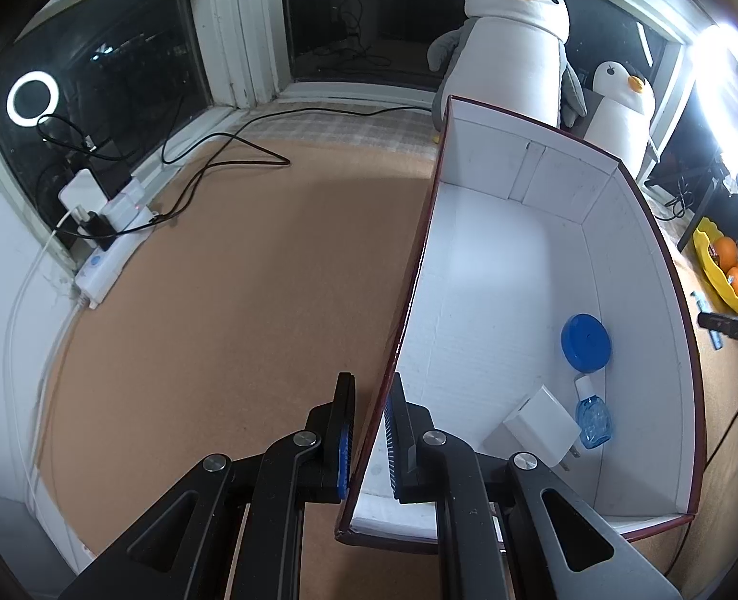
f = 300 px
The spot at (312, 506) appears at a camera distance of 15 centimeters.
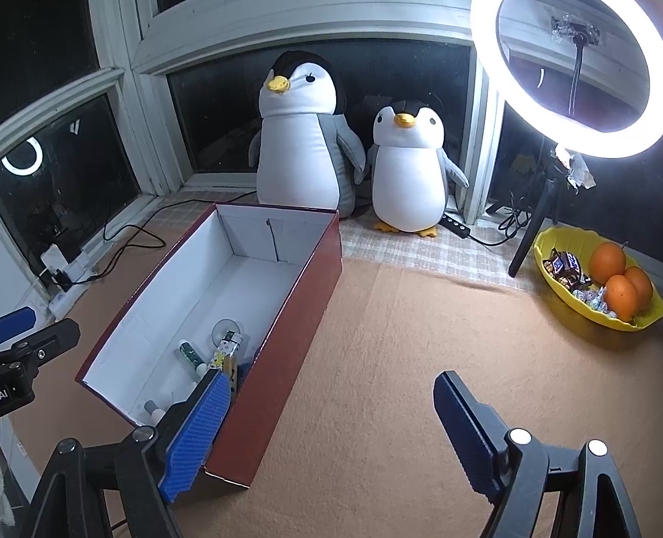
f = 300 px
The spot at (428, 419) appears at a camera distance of 27 centimeters.
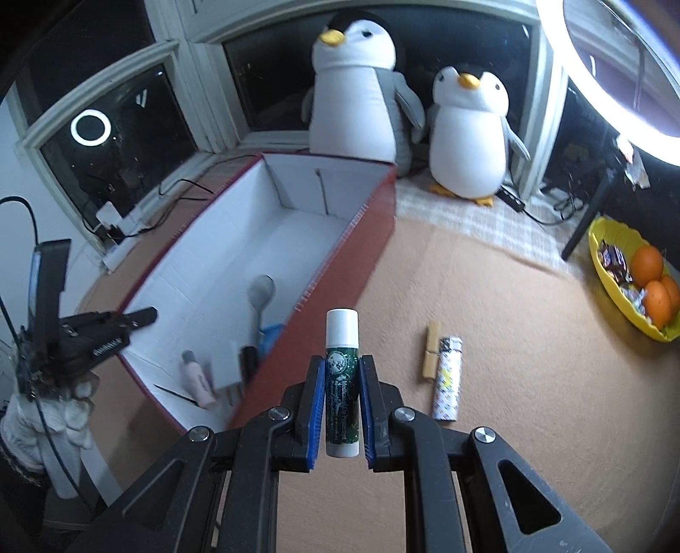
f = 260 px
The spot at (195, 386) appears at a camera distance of 23 centimeters.
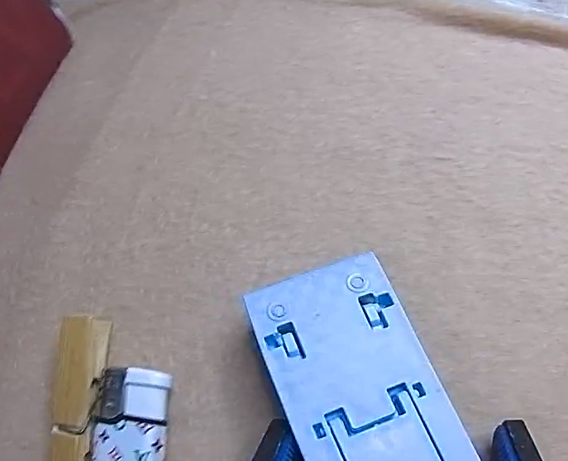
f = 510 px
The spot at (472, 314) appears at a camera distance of 13 centimeters.
